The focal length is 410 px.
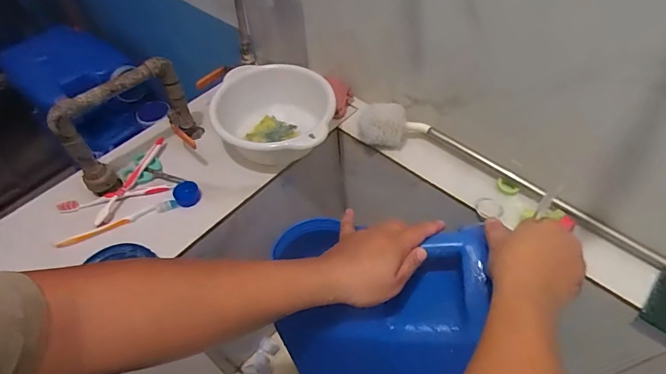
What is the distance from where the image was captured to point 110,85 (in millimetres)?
587

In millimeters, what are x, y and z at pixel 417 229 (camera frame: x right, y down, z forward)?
(99, 50, 482)

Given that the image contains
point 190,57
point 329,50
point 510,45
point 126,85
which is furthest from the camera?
point 190,57

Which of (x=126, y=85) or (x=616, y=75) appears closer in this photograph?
(x=616, y=75)

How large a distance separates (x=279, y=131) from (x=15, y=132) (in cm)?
138.4

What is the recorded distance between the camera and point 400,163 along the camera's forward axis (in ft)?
2.31

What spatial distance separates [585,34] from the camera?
461 mm

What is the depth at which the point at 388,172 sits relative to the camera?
730 millimetres

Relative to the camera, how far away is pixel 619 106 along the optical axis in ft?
1.61

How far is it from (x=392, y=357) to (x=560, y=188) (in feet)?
1.13

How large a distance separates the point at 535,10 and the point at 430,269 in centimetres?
33.2

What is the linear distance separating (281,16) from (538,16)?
0.44 meters

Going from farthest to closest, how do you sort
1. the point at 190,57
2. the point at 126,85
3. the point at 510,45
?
the point at 190,57 → the point at 126,85 → the point at 510,45

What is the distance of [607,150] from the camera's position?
0.54 meters

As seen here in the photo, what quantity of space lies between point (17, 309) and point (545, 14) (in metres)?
0.57

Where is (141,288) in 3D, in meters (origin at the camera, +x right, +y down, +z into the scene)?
(-0.161, 0.086, 0.348)

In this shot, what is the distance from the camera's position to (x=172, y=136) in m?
0.75

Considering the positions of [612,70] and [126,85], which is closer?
[612,70]

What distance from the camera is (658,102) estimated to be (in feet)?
1.51

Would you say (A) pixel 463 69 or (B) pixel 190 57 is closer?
(A) pixel 463 69

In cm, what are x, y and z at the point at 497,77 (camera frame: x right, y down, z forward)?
(23.7, -15.8, 59.9)

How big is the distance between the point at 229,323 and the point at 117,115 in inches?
53.15

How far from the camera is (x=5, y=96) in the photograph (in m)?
1.50
